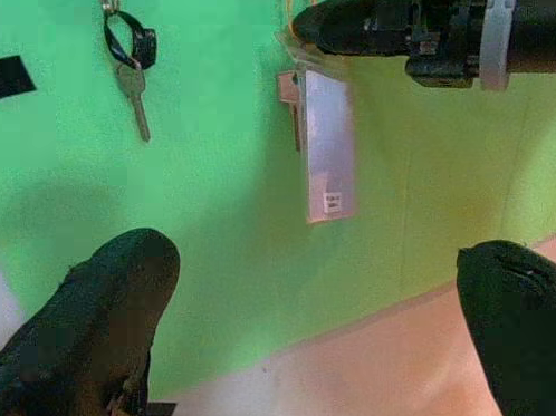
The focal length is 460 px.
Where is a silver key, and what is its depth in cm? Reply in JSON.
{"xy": [132, 81], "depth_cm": 22.8}
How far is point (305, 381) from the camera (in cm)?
41.2
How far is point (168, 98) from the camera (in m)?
0.243
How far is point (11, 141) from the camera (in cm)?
22.2
